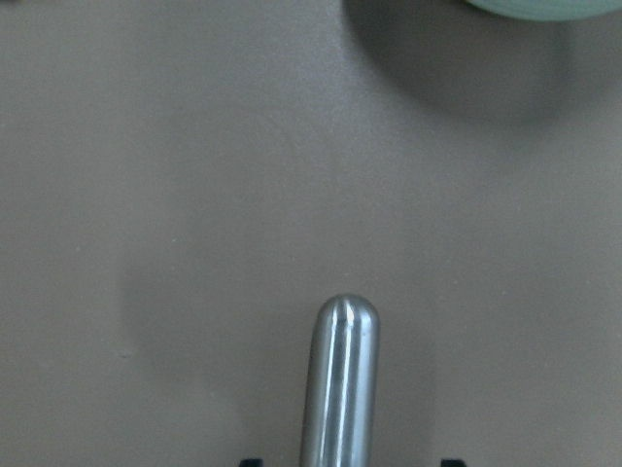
I'd like the distance from the camera to point (239, 270).
(A) 11.1 cm
(B) 6.6 cm
(C) 18.6 cm
Answer: C
Does point (572, 190) fall at a range of less than 8 cm from the camera?
(A) No
(B) Yes
Answer: A
From where this photo was taken, how far away is point (317, 161)?
(A) 18.8 cm
(B) 9.5 cm
Answer: A
distance from point (591, 146) to point (301, 115)?
(A) 24.3 cm
(B) 12.1 cm
Answer: B
what depth is point (383, 311) at
(A) 32.1 cm
(B) 18.5 cm
Answer: B
I need to know: is point (367, 66) over 10 cm from the camera?
(A) No
(B) Yes
Answer: B
depth of point (301, 115)
(A) 19.0 cm
(B) 5.1 cm
(C) 9.8 cm
Answer: A
